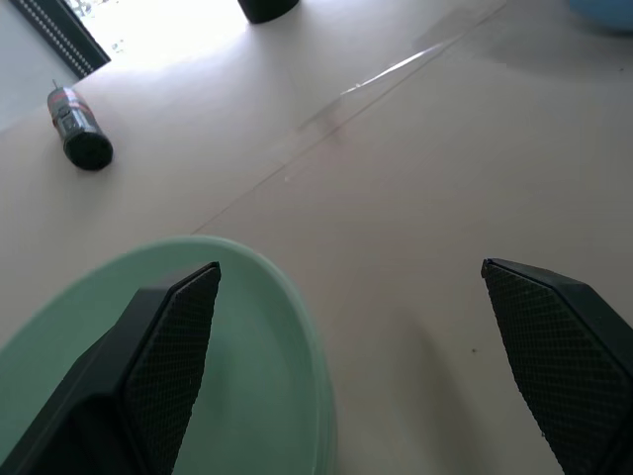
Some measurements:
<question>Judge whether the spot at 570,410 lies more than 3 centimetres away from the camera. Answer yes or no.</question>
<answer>Yes.</answer>
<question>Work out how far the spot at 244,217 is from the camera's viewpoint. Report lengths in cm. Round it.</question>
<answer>23 centimetres.</answer>
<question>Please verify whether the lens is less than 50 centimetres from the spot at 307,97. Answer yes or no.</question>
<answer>Yes.</answer>
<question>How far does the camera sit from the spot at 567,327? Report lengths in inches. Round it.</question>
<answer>3 inches.</answer>
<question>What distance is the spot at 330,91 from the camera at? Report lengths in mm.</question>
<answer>277 millimetres.</answer>
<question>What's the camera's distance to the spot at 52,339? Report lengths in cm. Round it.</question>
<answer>16 centimetres.</answer>
